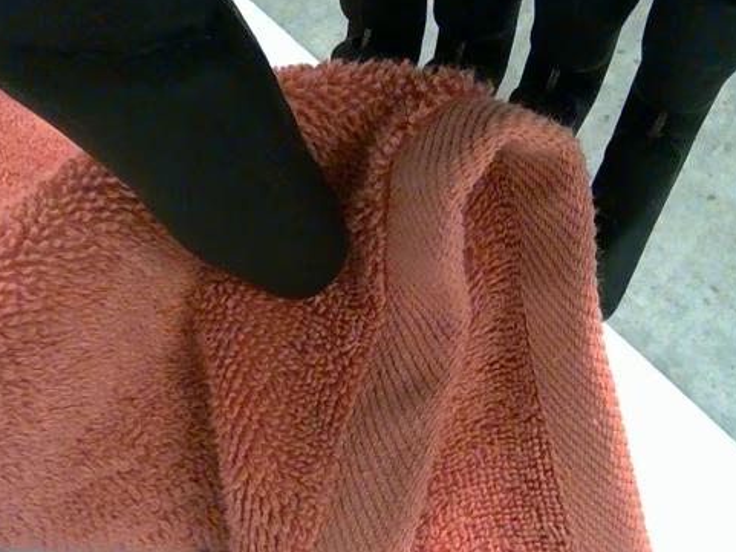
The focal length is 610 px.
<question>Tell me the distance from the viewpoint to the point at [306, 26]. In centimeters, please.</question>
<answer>Around 69.8 cm.</answer>
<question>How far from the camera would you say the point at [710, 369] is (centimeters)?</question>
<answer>Around 50.6 cm.</answer>
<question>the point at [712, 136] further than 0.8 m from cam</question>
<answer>No.</answer>
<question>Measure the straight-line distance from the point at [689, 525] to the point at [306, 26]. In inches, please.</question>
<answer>Around 24.4 in.</answer>
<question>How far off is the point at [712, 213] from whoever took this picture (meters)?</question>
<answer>Around 0.498 m.</answer>
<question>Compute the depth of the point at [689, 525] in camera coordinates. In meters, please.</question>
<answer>Around 0.307 m.</answer>
